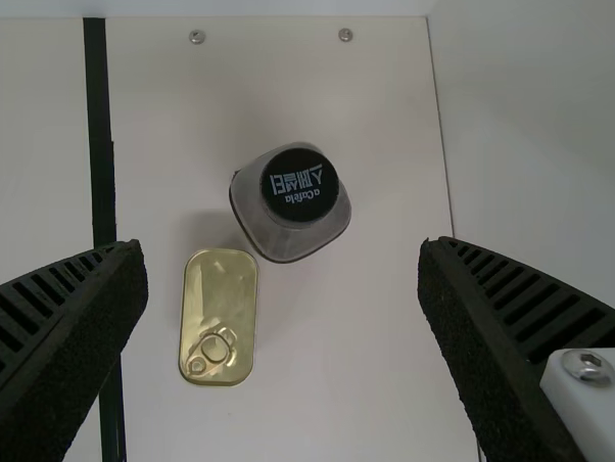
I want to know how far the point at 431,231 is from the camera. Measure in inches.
14.8 in
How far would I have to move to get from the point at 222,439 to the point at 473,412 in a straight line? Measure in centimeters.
31.0 cm
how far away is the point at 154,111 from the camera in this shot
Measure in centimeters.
35.4 cm
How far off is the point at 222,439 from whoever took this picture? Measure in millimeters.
337 mm
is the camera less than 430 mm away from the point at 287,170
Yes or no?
yes
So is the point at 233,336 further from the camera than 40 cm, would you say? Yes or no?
no
